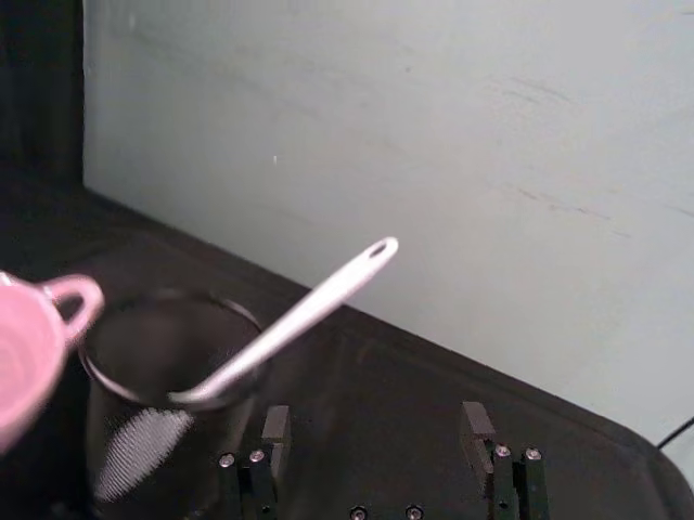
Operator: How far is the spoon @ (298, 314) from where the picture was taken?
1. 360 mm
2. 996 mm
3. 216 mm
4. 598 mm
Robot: 3
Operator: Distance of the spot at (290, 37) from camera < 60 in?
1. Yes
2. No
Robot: 1
